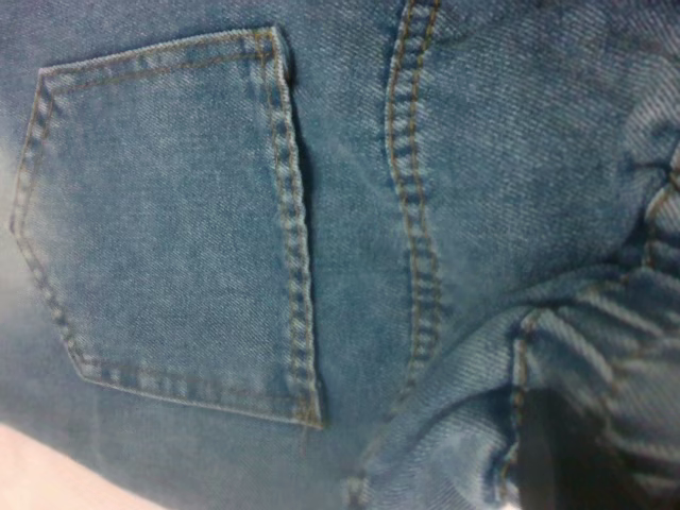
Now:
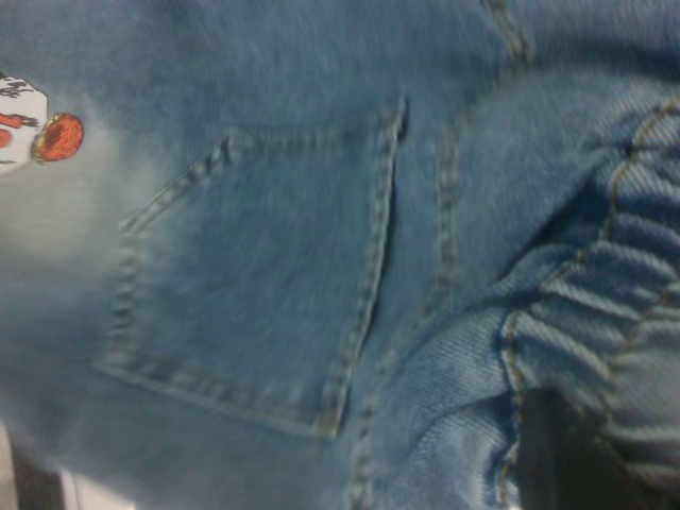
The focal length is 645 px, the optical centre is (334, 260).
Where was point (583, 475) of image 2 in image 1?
on the gripper
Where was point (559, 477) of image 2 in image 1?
on the gripper
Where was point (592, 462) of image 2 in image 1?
on the gripper
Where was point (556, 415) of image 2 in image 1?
on the gripper
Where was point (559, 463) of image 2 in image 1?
on the gripper
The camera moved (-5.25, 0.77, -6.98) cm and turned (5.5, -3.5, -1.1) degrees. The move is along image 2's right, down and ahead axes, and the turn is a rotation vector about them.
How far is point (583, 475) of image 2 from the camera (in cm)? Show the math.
Match in image 1: it moves with the camera, so can't triangulate
Depth: about 9.3 cm
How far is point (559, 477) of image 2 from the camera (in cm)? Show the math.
Match in image 1: it moves with the camera, so can't triangulate
Depth: about 9.3 cm
